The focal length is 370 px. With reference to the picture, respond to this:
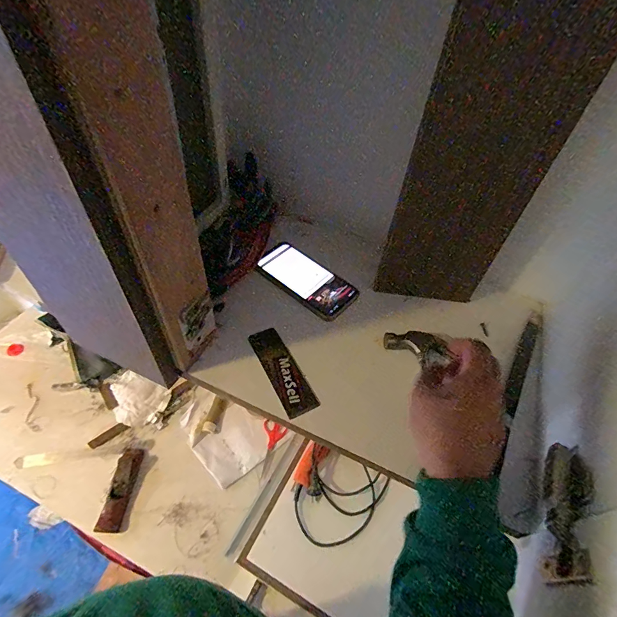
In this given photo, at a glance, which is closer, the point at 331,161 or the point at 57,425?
the point at 331,161

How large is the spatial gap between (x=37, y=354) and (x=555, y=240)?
133.5 cm

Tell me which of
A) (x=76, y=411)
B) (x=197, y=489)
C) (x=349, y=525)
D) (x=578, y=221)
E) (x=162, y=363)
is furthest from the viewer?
(x=76, y=411)

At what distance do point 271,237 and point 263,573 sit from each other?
72.4 cm

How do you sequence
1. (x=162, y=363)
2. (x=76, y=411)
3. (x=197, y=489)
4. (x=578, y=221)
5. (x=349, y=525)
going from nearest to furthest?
(x=162, y=363) < (x=578, y=221) < (x=349, y=525) < (x=197, y=489) < (x=76, y=411)

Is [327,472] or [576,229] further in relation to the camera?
[327,472]

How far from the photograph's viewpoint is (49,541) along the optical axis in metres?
1.63

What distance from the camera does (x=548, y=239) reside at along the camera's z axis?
1.810ft

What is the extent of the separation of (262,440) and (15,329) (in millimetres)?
877

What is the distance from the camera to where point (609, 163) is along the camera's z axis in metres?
0.49

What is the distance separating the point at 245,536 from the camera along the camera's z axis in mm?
862

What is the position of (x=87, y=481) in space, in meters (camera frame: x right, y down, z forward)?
(-0.562, 0.440, 0.951)

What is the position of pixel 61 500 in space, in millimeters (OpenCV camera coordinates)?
(-609, 474, 921)

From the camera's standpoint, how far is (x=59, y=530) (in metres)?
1.64

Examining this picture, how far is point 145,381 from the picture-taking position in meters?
1.07

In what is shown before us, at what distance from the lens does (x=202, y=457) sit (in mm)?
992

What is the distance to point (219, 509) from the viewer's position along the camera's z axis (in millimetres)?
921

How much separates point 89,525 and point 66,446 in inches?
8.84

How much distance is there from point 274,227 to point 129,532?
815 millimetres

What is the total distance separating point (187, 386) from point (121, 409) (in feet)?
0.60

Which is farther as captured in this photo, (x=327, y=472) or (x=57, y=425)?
(x=57, y=425)

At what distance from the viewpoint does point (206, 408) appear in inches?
42.10

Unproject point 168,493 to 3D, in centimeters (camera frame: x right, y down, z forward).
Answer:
(-35.4, 46.7, 94.3)
